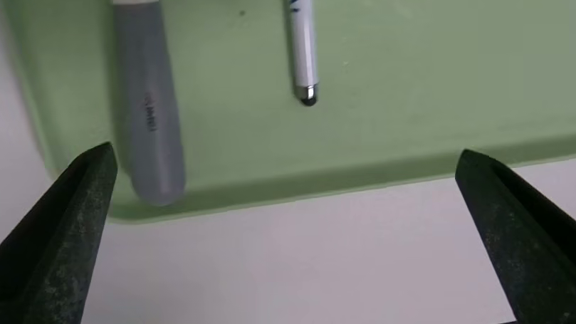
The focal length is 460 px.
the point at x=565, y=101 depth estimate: 25 cm
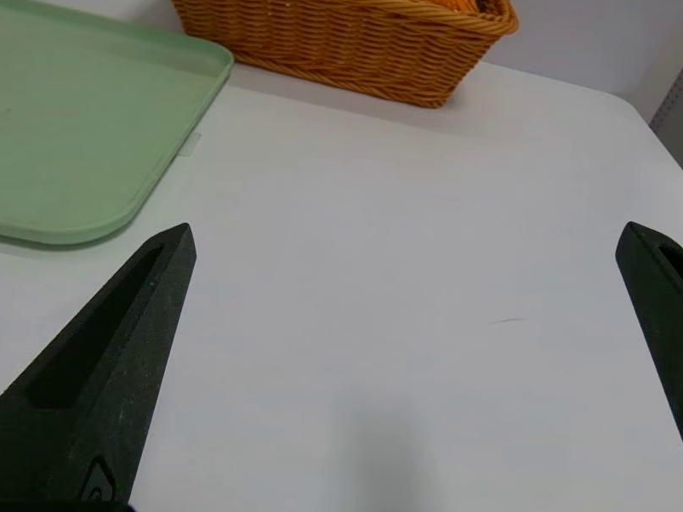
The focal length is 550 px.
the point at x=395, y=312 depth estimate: 27 cm
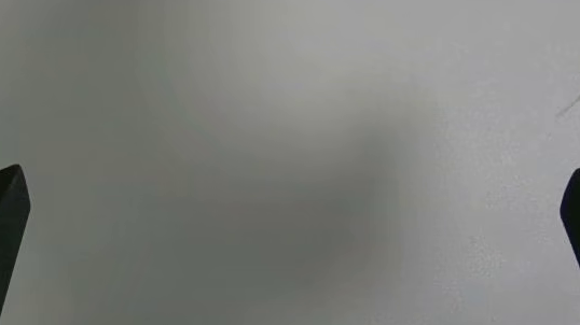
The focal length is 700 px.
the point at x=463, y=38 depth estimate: 22 cm
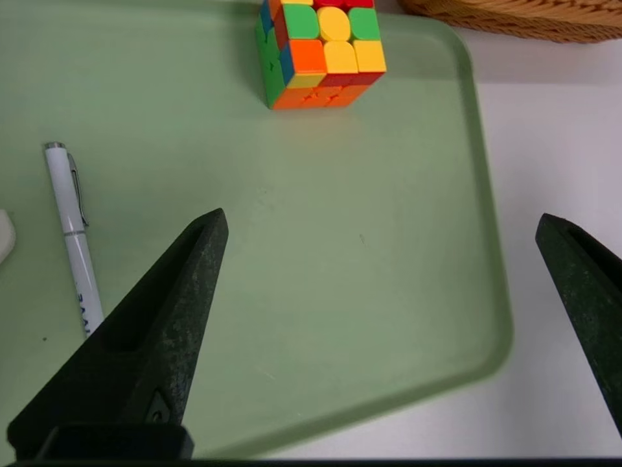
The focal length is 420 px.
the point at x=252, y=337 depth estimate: 25 cm
